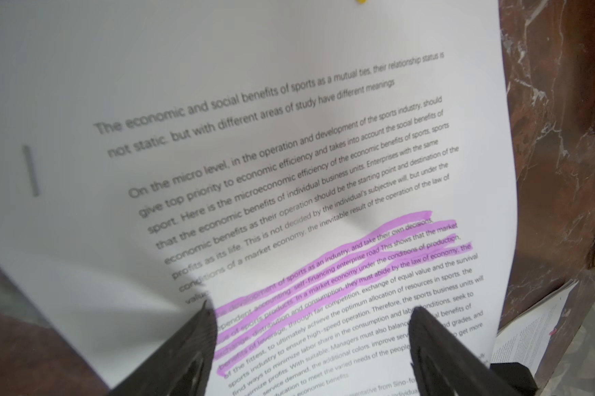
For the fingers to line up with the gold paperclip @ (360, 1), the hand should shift 0.019 meters to the right.
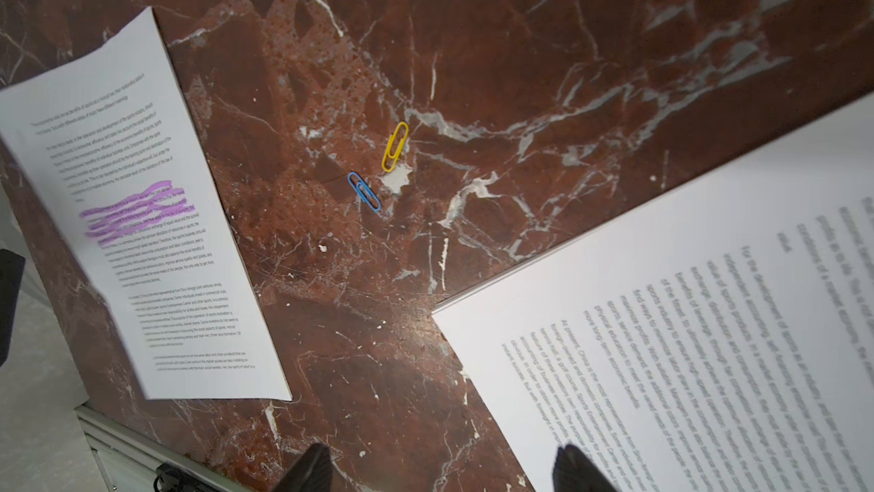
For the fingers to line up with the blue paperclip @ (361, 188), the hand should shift 0.051 meters to the left.
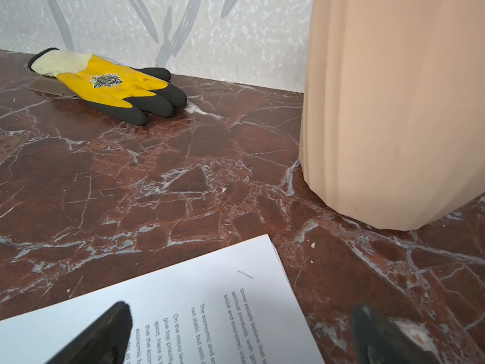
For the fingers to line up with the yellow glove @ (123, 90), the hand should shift 0.177 meters to the left.
